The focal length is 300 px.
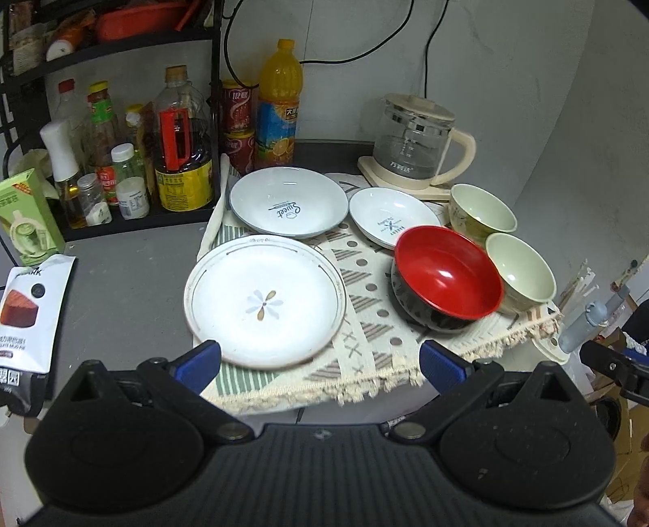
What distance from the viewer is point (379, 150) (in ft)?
1.908

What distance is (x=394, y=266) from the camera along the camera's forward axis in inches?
14.71

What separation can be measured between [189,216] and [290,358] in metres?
0.294

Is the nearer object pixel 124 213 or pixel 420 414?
pixel 420 414

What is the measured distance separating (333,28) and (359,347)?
1.899ft

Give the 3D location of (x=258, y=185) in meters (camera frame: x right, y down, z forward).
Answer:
(-0.111, -0.152, 0.524)

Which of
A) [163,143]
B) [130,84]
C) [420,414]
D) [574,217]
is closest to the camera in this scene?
[420,414]

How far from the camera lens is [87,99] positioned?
35.2cm

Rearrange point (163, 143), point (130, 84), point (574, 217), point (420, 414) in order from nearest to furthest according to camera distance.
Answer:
point (420, 414), point (163, 143), point (130, 84), point (574, 217)

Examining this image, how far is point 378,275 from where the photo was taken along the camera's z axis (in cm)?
44.6

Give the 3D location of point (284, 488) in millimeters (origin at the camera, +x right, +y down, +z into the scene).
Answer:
(-6, 39, 43)

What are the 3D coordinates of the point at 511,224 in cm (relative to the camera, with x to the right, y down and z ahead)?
(37.8, -9.1, 50.8)

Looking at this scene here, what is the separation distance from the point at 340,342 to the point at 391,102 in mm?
442

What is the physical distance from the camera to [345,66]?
0.528 metres

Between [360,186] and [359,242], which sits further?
[360,186]

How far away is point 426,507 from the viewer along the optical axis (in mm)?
37

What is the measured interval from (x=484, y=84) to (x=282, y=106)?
1.884ft

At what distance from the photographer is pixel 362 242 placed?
495 millimetres

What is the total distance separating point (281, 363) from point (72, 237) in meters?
0.437

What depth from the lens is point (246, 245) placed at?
1.367ft

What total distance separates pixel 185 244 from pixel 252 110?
29.1 cm

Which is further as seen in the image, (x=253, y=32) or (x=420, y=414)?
(x=253, y=32)

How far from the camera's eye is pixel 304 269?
1.356 feet
